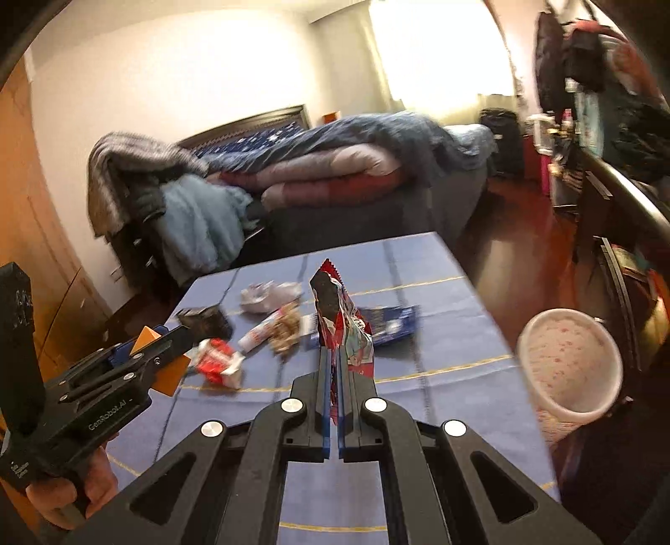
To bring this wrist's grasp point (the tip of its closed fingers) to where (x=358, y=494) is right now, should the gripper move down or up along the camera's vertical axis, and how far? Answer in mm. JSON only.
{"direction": "down", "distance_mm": 142}

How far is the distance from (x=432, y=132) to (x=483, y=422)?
2.507ft

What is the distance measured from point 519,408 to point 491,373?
53 millimetres

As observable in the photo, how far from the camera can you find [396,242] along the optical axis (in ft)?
1.593

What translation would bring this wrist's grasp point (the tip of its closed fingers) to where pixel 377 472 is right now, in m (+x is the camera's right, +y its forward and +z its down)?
(0.039, 0.052, 0.127)

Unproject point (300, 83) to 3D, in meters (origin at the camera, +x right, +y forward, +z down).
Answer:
(-0.393, 2.466, -2.595)

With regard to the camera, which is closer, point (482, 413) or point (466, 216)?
point (482, 413)

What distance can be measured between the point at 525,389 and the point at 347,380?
22.9cm

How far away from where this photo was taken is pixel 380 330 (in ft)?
1.025

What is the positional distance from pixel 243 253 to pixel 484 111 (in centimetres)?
272.1

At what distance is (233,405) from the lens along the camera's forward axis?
27.3cm

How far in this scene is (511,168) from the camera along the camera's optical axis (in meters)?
1.922

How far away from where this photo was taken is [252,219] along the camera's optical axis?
967 mm

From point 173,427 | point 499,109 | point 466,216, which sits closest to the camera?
point 173,427

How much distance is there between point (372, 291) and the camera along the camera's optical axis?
1.266 feet

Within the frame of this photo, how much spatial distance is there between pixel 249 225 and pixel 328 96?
309.0cm

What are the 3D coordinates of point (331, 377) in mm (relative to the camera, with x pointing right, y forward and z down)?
(0, 100, 37)

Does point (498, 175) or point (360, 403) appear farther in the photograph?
point (498, 175)

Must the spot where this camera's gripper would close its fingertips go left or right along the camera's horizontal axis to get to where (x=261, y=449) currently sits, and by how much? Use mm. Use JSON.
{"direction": "left", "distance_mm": 20}

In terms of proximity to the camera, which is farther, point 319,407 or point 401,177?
point 401,177

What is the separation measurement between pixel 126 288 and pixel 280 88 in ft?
8.819

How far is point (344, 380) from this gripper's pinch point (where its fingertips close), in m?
0.036

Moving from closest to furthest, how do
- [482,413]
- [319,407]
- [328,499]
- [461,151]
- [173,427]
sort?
1. [319,407]
2. [328,499]
3. [482,413]
4. [173,427]
5. [461,151]

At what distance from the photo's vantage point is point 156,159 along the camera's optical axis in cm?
61.0

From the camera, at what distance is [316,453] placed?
66 millimetres

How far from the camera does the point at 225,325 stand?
0.366m

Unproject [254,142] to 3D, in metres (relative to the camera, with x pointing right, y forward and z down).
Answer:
(-0.701, 1.974, -1.312)
